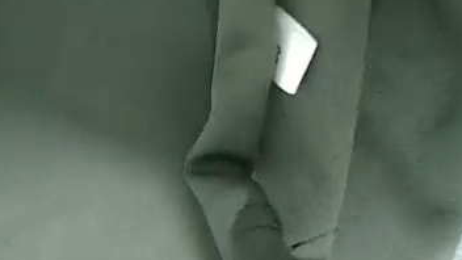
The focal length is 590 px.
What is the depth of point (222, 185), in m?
0.147
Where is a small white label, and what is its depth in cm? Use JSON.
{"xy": [290, 51], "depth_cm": 14.0}
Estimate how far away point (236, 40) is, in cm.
13.9
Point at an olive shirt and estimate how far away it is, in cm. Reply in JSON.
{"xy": [66, 116], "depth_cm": 14.6}
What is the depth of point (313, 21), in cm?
13.8
